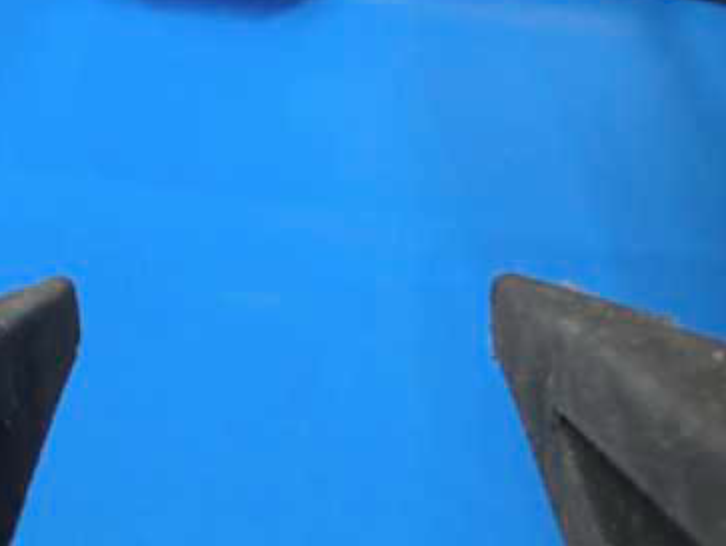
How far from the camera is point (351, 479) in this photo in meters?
0.48

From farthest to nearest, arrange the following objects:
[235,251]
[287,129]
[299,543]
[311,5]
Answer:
1. [311,5]
2. [287,129]
3. [235,251]
4. [299,543]

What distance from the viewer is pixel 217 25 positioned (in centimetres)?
68.2

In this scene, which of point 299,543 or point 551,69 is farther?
point 551,69

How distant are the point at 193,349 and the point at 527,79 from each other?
0.27 m

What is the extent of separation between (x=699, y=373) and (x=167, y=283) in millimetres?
436

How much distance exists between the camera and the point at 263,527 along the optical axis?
1.484ft

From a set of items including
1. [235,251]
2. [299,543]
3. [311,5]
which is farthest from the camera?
[311,5]

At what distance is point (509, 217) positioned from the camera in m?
0.61

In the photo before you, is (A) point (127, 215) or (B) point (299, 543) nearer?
(B) point (299, 543)

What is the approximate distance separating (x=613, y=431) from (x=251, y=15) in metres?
0.60

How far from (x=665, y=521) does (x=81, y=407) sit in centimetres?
37.3

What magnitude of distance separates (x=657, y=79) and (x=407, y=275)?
0.744ft

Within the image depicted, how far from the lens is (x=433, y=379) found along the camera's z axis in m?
0.52

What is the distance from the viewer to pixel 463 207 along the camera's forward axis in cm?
61.0

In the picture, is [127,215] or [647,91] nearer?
[127,215]

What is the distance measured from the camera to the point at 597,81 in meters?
0.70

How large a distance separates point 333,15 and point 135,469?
33.2 centimetres

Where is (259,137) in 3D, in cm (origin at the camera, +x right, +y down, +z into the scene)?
(-5.0, -6.5, 62.0)

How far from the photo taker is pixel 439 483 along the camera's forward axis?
48.5cm

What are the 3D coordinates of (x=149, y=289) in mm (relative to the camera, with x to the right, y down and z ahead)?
(-87, 7, 528)

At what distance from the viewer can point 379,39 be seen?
27.46 inches

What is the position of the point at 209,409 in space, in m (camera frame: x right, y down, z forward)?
(-0.058, 0.051, 0.487)
